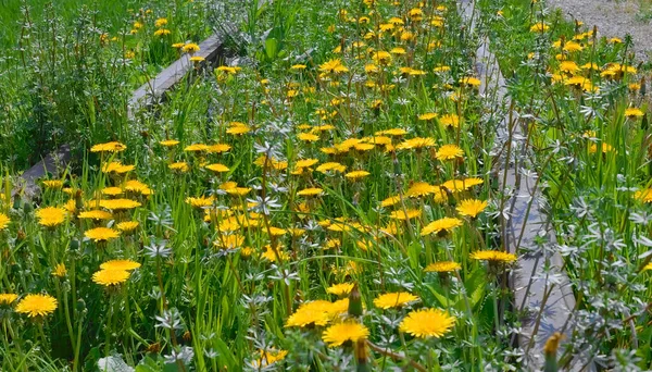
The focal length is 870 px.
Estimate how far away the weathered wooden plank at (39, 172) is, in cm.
395.5
